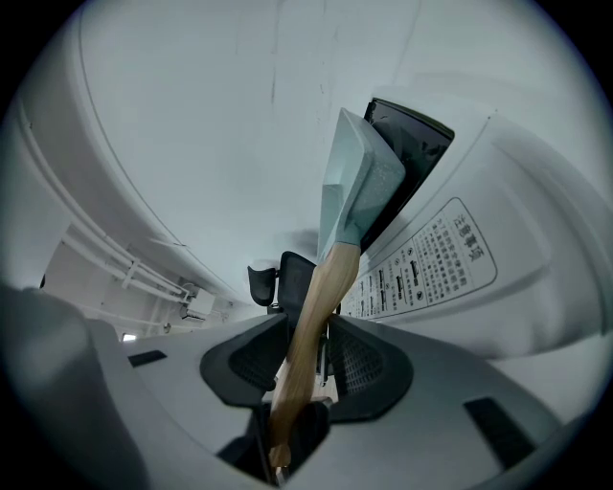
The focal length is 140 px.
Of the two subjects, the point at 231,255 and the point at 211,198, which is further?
the point at 231,255

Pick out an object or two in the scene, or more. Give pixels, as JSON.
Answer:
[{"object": "pan", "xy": [359, 182]}]

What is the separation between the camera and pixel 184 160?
49.6 cm

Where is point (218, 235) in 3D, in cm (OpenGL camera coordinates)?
(-72.3, 7.0, -105.0)

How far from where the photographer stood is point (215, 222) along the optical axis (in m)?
0.894

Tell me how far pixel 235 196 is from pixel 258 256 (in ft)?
2.258

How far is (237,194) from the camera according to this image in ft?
2.178

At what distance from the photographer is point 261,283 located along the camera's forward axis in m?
0.900

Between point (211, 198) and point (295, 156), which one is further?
point (211, 198)

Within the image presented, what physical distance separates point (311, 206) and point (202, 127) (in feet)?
1.850

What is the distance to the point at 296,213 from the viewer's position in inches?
28.92

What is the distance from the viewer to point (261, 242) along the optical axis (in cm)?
103.9

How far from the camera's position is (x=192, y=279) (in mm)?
3119

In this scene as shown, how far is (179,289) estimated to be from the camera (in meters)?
2.102

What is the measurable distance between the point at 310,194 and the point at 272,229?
0.372 metres

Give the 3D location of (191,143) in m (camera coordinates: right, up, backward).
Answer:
(-0.490, 0.421, -0.428)

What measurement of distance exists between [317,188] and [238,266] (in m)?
1.408

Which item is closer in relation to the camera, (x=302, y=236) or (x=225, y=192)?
(x=225, y=192)
